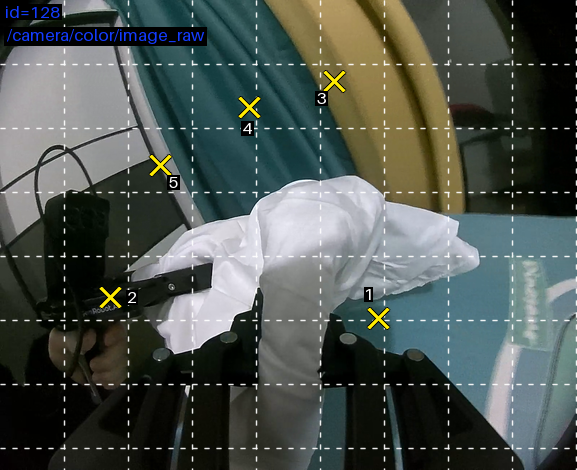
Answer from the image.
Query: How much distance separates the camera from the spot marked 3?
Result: 15.0 inches
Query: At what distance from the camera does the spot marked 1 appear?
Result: 9.5 inches
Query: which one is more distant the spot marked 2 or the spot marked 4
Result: the spot marked 4
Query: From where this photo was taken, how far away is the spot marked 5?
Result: 23.1 inches
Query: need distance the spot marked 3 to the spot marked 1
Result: 18.1 inches
